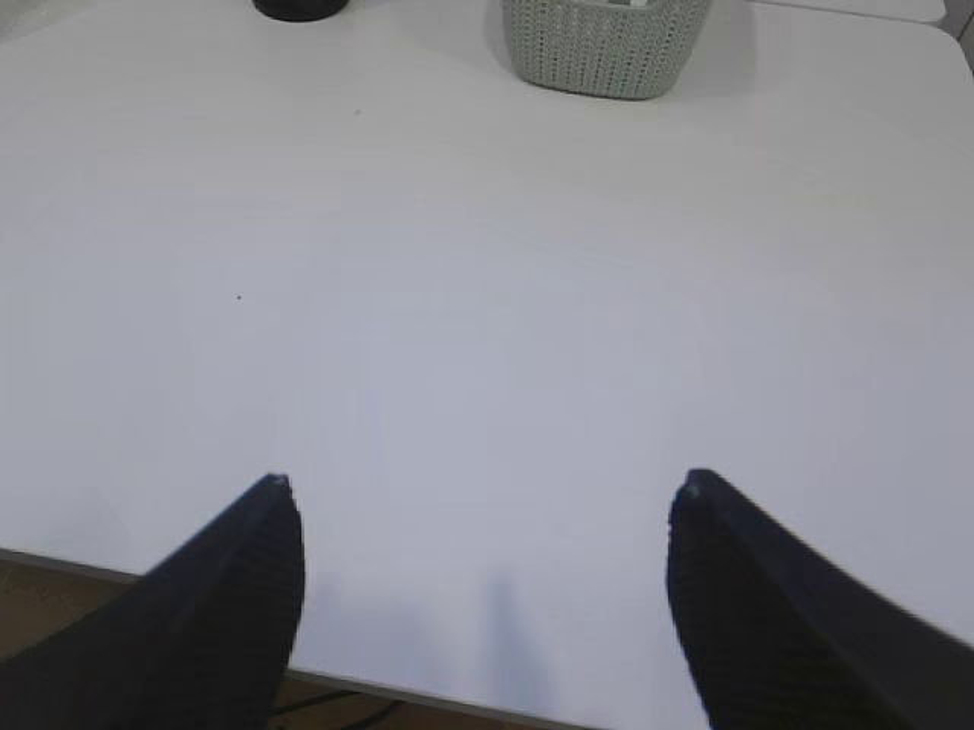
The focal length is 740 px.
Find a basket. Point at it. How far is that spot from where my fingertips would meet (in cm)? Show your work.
Where the fingertips would meet: pixel (482, 492), depth ≈ 12.1 cm
Basket: pixel (604, 43), depth ≈ 50.6 cm
Forward = object depth - fingertip depth = 50.6 - 12.1 = 38.5 cm
Right of the fingertips ≈ 7.9 cm
Down from the fingertips ≈ -22.3 cm
Distance = sqrt(forward^2 + right^2 + down^2) = sqrt(38.5^2 + 7.9^2 + (-22.3)^2) = 45.2 cm
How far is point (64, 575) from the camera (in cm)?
33.3
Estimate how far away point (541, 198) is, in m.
0.482
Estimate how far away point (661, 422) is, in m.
0.381
